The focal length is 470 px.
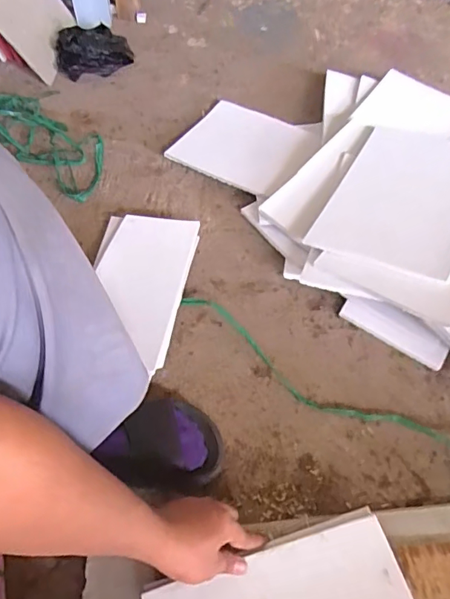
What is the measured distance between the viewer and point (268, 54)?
1.133 meters

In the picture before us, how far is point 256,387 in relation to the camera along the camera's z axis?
0.728m

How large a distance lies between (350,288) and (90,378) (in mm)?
411

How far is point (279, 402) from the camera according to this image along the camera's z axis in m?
0.718

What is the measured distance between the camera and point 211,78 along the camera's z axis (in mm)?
1077

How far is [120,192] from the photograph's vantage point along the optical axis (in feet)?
3.026

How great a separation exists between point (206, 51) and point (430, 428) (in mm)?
973

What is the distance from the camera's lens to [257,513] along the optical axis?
2.161 feet

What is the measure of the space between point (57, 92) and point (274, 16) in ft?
1.937

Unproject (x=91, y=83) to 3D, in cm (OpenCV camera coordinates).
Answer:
(-32.0, -51.6, 104.0)

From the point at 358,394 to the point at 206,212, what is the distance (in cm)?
41.1

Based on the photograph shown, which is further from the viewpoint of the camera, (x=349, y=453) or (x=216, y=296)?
(x=216, y=296)

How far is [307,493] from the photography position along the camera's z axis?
0.670 meters

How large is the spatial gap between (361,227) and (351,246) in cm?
4.3

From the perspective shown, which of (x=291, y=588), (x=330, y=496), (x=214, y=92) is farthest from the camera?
(x=214, y=92)

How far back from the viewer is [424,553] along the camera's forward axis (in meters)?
0.628

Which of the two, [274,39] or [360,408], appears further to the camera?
[274,39]

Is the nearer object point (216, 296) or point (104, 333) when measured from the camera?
point (104, 333)

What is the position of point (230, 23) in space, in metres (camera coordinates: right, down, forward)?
(0.015, -0.740, 1.172)

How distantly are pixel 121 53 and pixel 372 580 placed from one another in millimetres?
1101

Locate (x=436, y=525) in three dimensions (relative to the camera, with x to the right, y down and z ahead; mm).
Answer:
(258, 271, 646)

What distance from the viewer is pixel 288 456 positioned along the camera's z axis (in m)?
0.676

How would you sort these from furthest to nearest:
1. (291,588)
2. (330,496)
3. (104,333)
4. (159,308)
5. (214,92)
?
(214,92), (159,308), (330,496), (291,588), (104,333)
